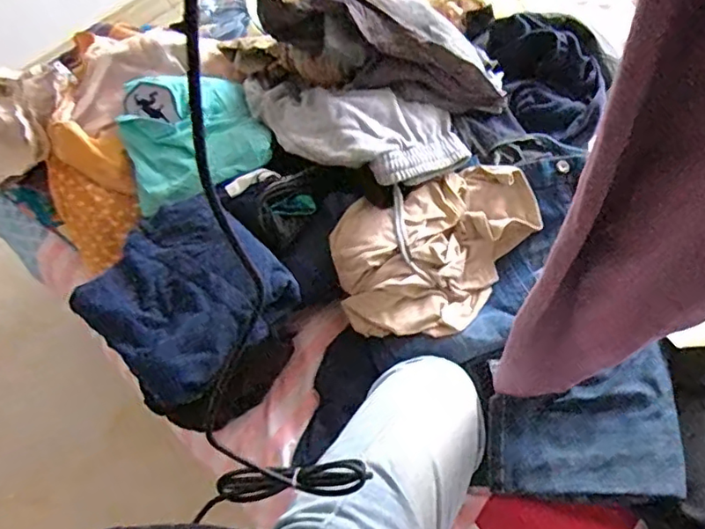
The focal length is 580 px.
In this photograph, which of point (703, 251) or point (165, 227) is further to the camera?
point (165, 227)

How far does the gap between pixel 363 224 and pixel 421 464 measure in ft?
1.140

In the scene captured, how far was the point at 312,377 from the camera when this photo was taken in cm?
86.5

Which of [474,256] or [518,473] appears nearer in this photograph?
[518,473]

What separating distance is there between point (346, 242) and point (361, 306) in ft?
0.303

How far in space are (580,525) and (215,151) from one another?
726mm

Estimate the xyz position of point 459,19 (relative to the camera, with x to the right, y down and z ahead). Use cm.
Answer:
(20.6, -46.7, 108.0)

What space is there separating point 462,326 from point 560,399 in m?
0.161

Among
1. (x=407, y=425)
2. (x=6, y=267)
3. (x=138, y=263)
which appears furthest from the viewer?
(x=6, y=267)

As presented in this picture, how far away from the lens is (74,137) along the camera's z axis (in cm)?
89.2

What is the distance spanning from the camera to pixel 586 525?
0.712m

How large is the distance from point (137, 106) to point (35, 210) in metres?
0.256

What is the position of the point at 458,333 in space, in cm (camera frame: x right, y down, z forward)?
(14.8, 9.5, 78.9)

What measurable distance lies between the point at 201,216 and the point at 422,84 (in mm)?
377

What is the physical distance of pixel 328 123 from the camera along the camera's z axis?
0.852 metres

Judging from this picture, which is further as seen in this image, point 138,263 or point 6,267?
point 6,267

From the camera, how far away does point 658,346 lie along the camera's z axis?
0.722 meters

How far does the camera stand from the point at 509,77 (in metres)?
1.017

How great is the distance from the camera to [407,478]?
1.980 feet

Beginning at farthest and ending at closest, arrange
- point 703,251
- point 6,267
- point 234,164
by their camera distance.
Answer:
point 6,267, point 234,164, point 703,251

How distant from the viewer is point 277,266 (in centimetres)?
78.1

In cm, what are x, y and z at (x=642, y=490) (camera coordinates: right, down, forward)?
(34.5, 27.0, 65.8)

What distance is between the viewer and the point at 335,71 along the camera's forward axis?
0.906 m
